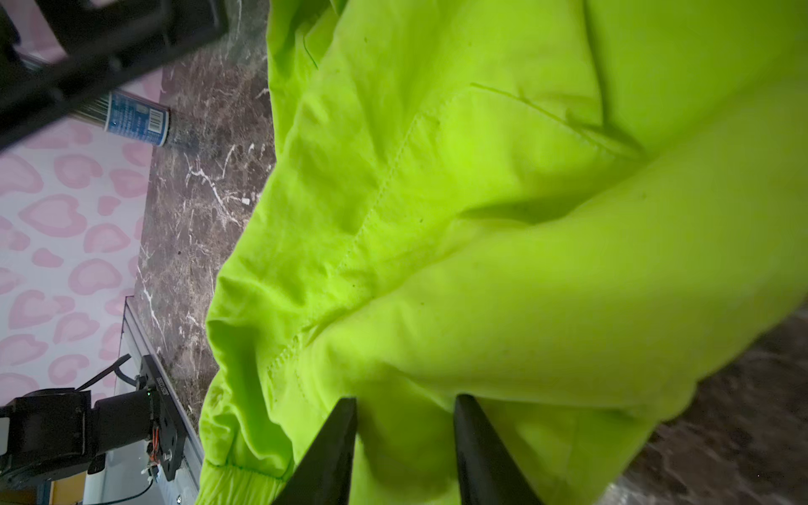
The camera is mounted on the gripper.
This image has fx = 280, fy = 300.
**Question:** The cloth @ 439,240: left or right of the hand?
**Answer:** right

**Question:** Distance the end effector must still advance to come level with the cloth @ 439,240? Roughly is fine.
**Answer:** approx. 2 inches

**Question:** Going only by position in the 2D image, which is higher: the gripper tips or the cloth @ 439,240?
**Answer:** the cloth @ 439,240

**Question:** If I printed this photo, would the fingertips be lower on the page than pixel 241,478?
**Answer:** no

